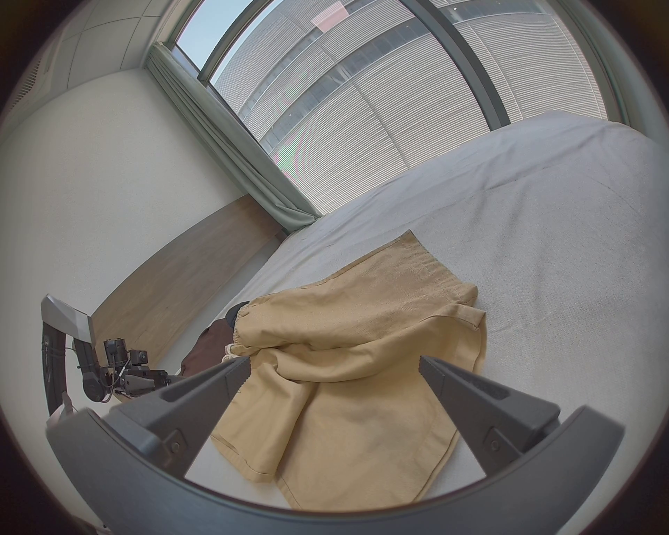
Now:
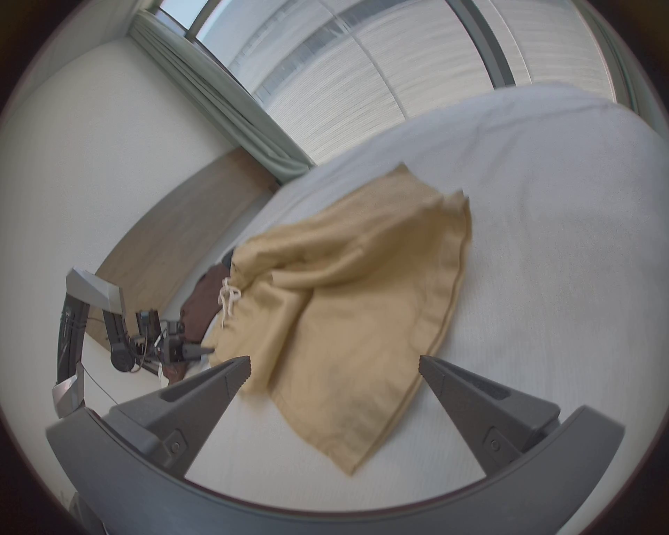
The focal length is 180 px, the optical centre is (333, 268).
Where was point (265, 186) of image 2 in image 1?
[272, 235]
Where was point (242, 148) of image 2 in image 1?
[250, 196]
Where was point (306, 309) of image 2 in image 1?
[312, 404]
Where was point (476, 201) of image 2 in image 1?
[490, 291]
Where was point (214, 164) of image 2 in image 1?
[222, 210]
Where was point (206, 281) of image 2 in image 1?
[209, 337]
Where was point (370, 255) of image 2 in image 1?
[379, 362]
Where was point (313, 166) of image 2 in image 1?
[318, 217]
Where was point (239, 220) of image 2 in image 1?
[245, 268]
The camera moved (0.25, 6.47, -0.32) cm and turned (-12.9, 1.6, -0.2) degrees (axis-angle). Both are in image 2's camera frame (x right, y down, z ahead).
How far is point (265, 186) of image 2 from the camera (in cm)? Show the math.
Match in image 1: (272, 235)
Lens distortion: small
Corrected for the turn = (272, 235) rotated by (12.9, -1.6, 0.2) degrees = (262, 190)
Disparity in y = 190 - 186 = 4 px, too small to triangulate
Depth by eye ~ 121.5 cm
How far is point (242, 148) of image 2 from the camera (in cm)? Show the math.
Match in image 1: (250, 196)
Lens distortion: too large to triangulate
Depth by eye ~ 109.9 cm
